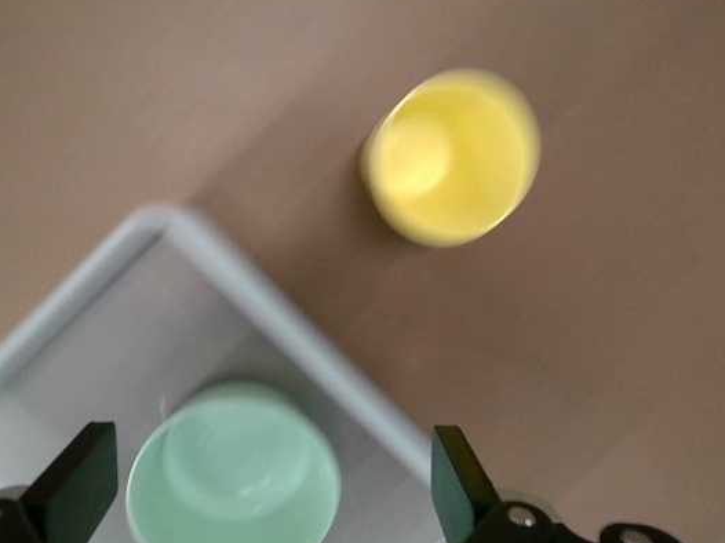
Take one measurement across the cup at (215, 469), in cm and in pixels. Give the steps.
Actual size ≈ 12.1 cm
Edge pixels: (133, 469), (338, 469)
Size in the image = 338 − 133 = 205 px
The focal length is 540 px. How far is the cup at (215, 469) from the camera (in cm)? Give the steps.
Depth = focal length × actual size / size in the image = 540 × 12.1 / 205 = 31.9 cm
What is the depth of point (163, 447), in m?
0.331
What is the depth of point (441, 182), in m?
0.320
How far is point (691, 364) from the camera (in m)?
0.371
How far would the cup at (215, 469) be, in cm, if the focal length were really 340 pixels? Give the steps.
Depth = focal length × actual size / size in the image = 340 × 12.1 / 205 = 20.1 cm
